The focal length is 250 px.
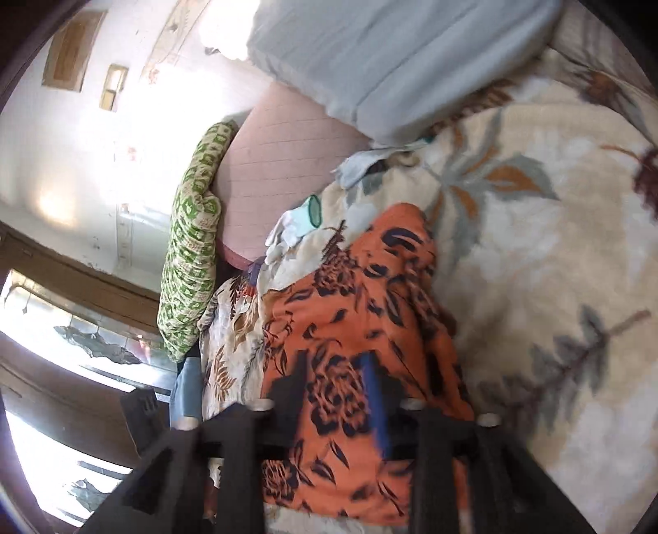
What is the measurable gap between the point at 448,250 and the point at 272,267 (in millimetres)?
391

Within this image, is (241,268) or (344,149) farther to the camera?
(241,268)

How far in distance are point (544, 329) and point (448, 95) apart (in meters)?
0.212

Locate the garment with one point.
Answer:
(362,296)

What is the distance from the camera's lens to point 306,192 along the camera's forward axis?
43.4 cm

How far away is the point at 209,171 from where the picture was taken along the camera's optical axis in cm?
48.2

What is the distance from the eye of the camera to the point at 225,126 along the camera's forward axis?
0.551 meters

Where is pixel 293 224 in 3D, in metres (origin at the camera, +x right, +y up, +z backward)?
(-0.076, 0.117, -0.455)

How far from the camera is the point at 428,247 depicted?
0.205m

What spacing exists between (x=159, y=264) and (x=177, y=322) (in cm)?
68.4

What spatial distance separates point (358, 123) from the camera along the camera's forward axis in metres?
0.220

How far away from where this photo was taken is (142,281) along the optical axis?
1.143 metres

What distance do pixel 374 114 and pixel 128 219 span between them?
1161 mm

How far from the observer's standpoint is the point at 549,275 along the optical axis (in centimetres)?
13.0

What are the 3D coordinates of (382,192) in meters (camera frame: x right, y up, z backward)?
(0.059, 0.120, -0.298)

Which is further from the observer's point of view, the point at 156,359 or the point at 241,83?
the point at 156,359

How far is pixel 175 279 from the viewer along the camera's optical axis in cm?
57.9

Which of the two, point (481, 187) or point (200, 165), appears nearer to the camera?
point (481, 187)
